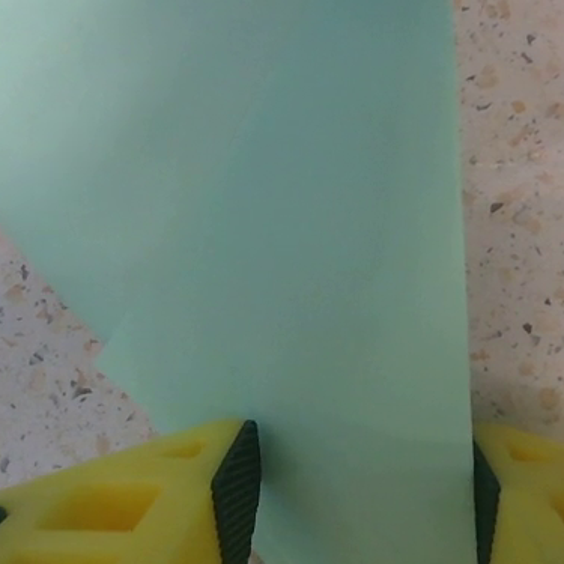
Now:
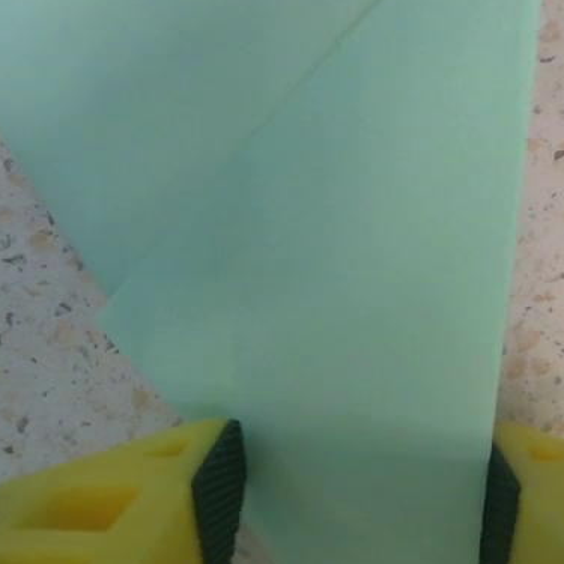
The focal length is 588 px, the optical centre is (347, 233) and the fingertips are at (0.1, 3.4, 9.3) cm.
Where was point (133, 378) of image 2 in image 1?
[96, 425]
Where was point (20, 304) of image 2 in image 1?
[0, 354]
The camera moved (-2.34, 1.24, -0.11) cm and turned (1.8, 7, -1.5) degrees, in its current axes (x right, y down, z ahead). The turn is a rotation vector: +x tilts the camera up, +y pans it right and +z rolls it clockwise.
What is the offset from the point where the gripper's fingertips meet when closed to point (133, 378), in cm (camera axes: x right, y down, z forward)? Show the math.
In image 1: (96, 425)
Lens distortion: small
Corrected for the turn = (96, 425) rotated by (-1.8, -7, 1.5) degrees = (-3, 451)
Disparity in x = -3 - 133 = -136 px
Pixels from centre = -3 - 347 = -350 px
Depth = (focal length * move right - pixels from centre * move ahead) / disparity = (588 * (-2.34) - (-350) * (-0.11)) / (-136) = (-1375.92 - 38.5) / (-136) = -1414.42 / (-136) = 10.4 cm
Right of the camera = (x - centre x) * depth / focal length = (133 - 347) * 10.4 / 588 = -3.8 cm
Down from the camera = (y - centre y) * depth / focal length = (378 - 233) * 10.4 / 588 = 2.6 cm
From the fingertips = (right, down, depth) - fingertips = (-3.8, 2.6, 10.4) - (0.1, 3.4, 9.3) = (-3.9, -0.8, 1.1) cm
Between the fingers? maybe
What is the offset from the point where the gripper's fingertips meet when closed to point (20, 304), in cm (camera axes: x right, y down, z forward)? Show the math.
In image 1: (0, 354)
Lens distortion: small
Corrected for the turn = (0, 354) rotated by (-1.8, -7, 1.5) degrees = (-112, 374)
Disparity in x = -112 - 20 = -132 px
Pixels from centre = -112 - 347 = -459 px
Depth = (focal length * move right - pixels from centre * move ahead) / disparity = (588 * (-2.34) - (-459) * (-0.11)) / (-132) = (-1375.92 - 50.49) / (-132) = -1426.41 / (-132) = 10.8 cm
Right of the camera = (x - centre x) * depth / focal length = (20 - 347) * 10.8 / 588 = -6.0 cm
Down from the camera = (y - centre y) * depth / focal length = (304 - 233) * 10.8 / 588 = 1.3 cm
From the fingertips = (right, down, depth) - fingertips = (-6.0, 1.3, 10.8) - (0.1, 3.4, 9.3) = (-6.1, -2.1, 1.5) cm
Between the fingers? no
